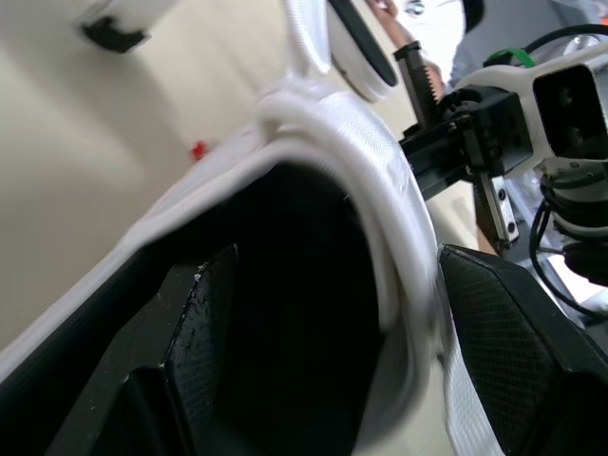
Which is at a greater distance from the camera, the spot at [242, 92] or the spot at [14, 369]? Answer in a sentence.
My answer is the spot at [242, 92].
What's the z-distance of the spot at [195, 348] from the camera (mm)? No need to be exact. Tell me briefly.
67 mm, roughly.
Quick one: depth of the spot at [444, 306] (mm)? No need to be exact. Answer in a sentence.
That's 91 mm.
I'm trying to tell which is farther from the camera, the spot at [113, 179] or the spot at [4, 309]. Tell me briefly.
The spot at [113, 179], I'd say.
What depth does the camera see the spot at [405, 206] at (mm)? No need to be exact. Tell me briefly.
81 mm.
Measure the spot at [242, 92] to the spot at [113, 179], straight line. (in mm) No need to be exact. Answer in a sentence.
My estimate is 109 mm.
